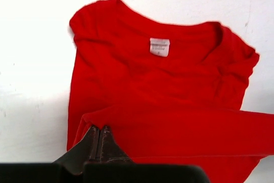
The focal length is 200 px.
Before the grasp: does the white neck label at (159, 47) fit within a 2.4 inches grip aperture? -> yes
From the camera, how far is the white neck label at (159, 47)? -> 0.281 metres
